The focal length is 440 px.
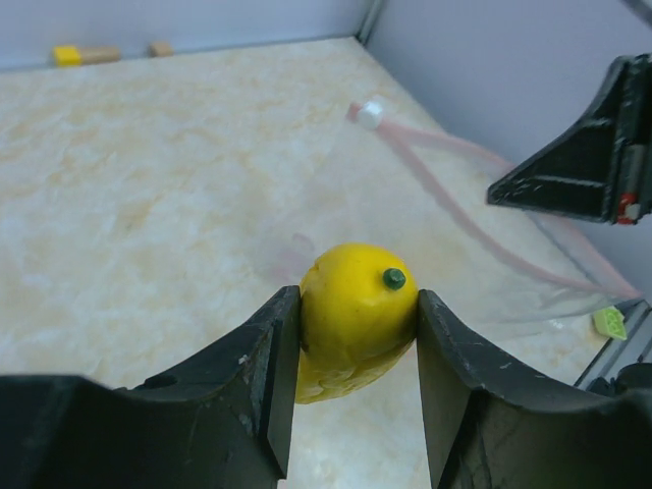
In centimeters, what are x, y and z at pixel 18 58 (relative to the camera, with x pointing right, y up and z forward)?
(-38.7, 23.5, 58.0)

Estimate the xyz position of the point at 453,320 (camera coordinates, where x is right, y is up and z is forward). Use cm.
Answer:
(3.3, -1.9, 11.1)

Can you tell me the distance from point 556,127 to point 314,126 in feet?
1.296

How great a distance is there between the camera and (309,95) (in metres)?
0.718

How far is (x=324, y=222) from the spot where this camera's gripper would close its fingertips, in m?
0.426

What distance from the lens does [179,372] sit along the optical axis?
81 mm

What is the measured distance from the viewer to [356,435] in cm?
42.9

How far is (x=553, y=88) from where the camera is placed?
0.674 metres

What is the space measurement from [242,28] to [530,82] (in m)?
0.485

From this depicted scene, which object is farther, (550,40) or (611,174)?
(550,40)

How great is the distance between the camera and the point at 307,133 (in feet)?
2.169

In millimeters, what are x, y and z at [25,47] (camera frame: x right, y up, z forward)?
(-377, 248, 577)

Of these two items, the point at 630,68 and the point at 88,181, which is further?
the point at 88,181

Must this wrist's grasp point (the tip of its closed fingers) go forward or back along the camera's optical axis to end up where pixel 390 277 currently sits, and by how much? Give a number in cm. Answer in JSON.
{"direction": "back", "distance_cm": 2.0}

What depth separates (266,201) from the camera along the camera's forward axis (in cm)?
56.4

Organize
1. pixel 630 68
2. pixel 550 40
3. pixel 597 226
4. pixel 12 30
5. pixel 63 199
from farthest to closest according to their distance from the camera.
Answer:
pixel 597 226
pixel 550 40
pixel 12 30
pixel 63 199
pixel 630 68

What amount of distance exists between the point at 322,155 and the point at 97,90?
11.95 inches

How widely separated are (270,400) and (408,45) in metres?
0.882

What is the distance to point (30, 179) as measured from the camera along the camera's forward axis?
0.482 m

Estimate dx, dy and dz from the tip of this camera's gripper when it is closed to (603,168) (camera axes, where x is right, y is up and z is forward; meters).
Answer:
(0.168, 0.068, 0.120)

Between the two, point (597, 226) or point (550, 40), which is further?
point (597, 226)

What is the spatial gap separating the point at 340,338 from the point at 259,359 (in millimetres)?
43

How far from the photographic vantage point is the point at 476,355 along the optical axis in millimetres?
88

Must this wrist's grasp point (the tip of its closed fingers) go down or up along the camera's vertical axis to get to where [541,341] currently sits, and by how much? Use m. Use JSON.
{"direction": "down", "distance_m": 0.111}

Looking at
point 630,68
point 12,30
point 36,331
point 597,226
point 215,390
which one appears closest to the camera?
point 215,390

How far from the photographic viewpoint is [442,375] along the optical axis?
0.324ft

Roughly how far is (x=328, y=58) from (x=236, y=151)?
320 mm
